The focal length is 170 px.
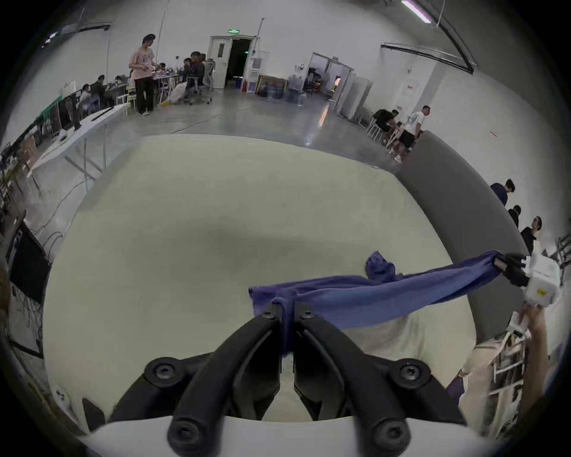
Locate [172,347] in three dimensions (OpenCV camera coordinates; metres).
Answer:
(-0.243, 0.255, 0.252)

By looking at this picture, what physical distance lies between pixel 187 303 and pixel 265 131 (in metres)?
2.594

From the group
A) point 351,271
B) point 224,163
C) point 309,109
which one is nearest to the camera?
point 351,271

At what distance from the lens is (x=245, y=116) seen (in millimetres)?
2625

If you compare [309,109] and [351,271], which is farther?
[309,109]

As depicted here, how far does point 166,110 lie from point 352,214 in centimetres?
395.1

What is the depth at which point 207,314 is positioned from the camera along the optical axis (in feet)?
1.061

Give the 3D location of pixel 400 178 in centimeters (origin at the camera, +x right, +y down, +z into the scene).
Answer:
(95.1, -42.1, 116.0)

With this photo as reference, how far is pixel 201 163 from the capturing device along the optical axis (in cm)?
64.4

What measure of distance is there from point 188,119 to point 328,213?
2894 millimetres

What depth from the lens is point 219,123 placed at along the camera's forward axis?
2.168 m

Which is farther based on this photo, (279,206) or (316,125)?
(316,125)

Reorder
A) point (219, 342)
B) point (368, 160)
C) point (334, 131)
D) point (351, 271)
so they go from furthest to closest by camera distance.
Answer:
point (334, 131)
point (368, 160)
point (351, 271)
point (219, 342)

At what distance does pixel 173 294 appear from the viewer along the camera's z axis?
1.064 ft

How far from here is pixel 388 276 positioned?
504mm

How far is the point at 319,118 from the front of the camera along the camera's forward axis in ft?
13.093

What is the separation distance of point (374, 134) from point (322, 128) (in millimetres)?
2629

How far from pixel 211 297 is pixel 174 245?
181 millimetres

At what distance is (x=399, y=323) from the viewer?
0.416m

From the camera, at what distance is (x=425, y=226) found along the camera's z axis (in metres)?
0.843

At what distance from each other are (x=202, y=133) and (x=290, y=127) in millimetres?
1610

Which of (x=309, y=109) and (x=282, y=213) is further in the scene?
(x=309, y=109)

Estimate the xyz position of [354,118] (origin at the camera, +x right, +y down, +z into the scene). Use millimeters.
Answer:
(2535, -4074, 5059)
